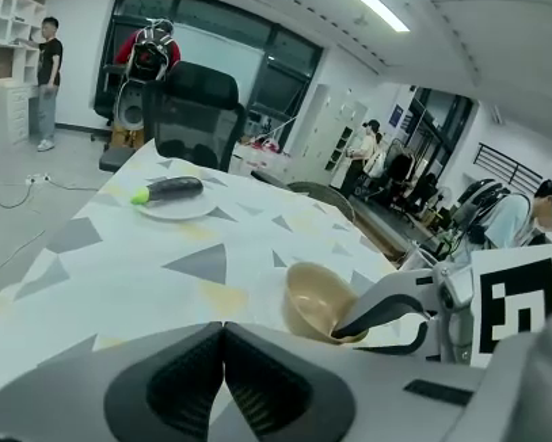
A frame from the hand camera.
(1) For the surface at (219, 168) and the surface at (202, 170), which is farther from the camera?
Solution: The surface at (219, 168)
(2) Of the surface at (337, 109) and the surface at (379, 88), which lies nearer to the camera?
Solution: The surface at (337, 109)
(3) Give the depth of the surface at (339, 125) relative to the camera.
Solution: Approx. 338 centimeters
(4) Distance of the surface at (364, 334) from the lens?
Solution: Approx. 21 centimeters
(5) So how far is the surface at (327, 172) from the surface at (379, 88)?
Solution: Approx. 209 centimeters
(6) Looking at this photo, what's the depth of the surface at (327, 172)?
Solution: Approx. 385 centimeters
(7) Can you estimate how far the surface at (364, 334) is from the surface at (339, 125)?
Solution: Approx. 375 centimeters
